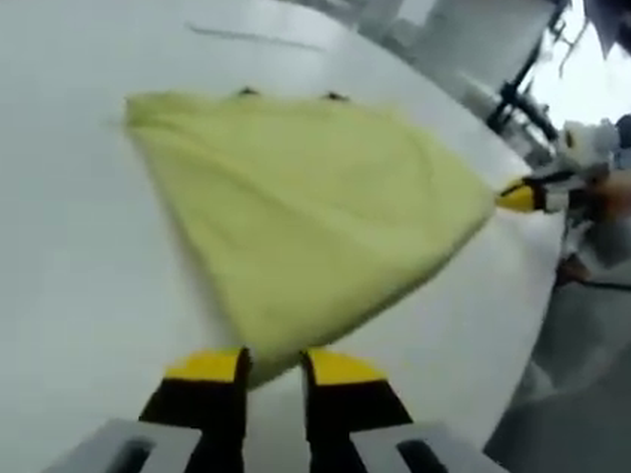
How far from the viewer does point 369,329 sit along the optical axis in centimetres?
16.5

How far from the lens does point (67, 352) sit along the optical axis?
0.09 m

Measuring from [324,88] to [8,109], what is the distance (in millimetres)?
361

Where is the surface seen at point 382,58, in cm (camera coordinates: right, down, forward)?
(19.7, -47.2, 75.2)

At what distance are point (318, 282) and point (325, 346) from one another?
3.6cm

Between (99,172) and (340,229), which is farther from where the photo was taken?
(340,229)

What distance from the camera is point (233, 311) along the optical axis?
13.8 centimetres

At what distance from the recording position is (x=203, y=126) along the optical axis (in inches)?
8.25

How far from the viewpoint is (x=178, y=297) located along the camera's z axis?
13.1 cm

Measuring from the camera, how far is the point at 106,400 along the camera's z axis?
3.46 inches

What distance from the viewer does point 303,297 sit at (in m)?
0.16

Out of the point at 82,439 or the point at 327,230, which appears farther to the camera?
the point at 327,230

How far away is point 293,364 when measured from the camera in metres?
0.13

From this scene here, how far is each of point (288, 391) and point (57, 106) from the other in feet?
0.82

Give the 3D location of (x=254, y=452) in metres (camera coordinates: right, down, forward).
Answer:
(-0.020, 0.085, 0.101)

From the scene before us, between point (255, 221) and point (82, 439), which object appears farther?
point (255, 221)

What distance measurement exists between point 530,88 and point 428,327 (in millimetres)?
1049
